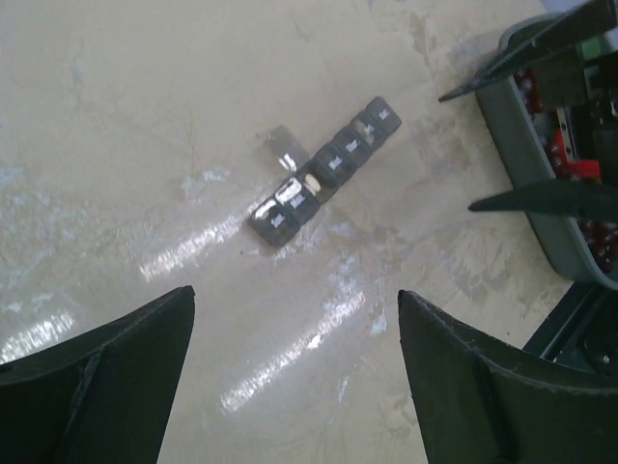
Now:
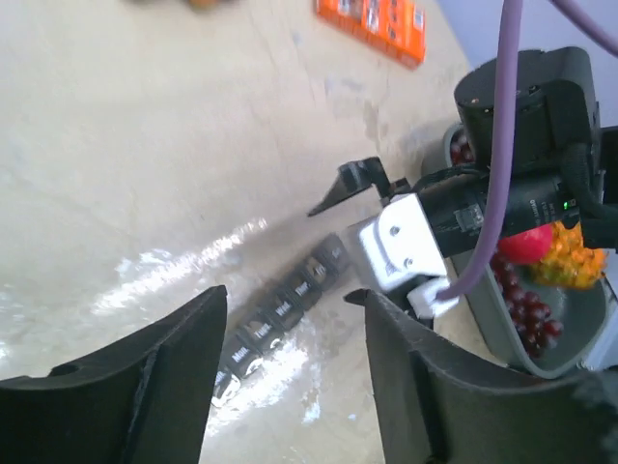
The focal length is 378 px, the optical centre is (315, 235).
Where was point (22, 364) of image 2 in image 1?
[109, 276]
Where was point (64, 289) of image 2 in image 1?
[136, 206]
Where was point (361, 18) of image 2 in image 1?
out of view
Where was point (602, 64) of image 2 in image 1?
out of view
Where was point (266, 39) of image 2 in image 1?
out of view
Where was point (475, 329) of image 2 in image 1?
[537, 246]
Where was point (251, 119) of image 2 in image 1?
[296, 35]
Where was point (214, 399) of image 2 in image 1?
[285, 310]
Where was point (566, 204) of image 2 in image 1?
moved
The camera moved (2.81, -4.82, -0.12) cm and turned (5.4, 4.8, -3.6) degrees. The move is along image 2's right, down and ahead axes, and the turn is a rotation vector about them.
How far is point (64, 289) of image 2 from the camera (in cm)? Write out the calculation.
In image 1: (136, 206)
Lens distortion: small
With the camera's turn undone = (136, 206) rotated by (-5.4, -4.8, 3.6) degrees = (98, 229)
Parallax in y = 229 − 289 = -60 px
Pixels from centre = 229 − 235 = -6 px
Depth = (focal length × move down − pixels from centre × move ahead) / parallax = (378 × (-4.82) − (-6) × (-0.12)) / (-60) = (-1821.96 − 0.72) / (-60) = -1822.68 / (-60) = 30.4 cm
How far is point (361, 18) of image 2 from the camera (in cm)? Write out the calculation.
In image 1: out of view, so can't triangulate
Depth by eye ≈ 50.9 cm
